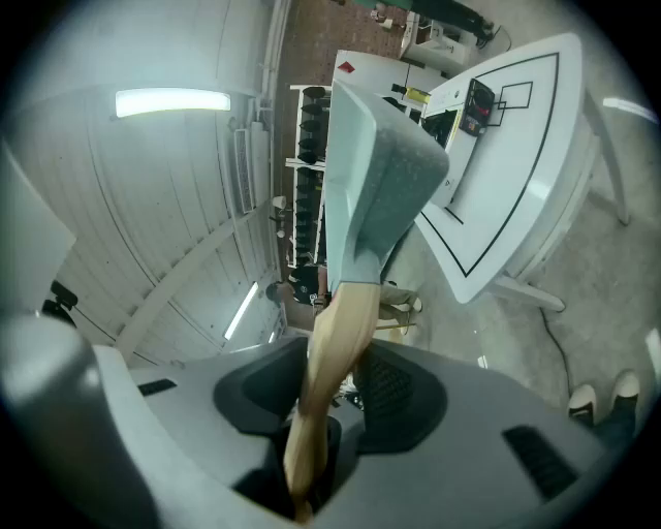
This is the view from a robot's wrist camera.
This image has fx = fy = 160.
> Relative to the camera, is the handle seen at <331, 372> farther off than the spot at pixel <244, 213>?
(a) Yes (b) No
b
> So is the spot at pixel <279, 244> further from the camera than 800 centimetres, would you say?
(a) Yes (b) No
b
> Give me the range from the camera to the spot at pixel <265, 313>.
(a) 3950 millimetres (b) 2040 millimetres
a
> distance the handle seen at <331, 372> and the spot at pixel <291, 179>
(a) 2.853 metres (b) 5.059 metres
a
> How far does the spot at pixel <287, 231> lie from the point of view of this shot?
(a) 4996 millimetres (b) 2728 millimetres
b
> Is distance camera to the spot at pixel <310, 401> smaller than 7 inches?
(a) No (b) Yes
b
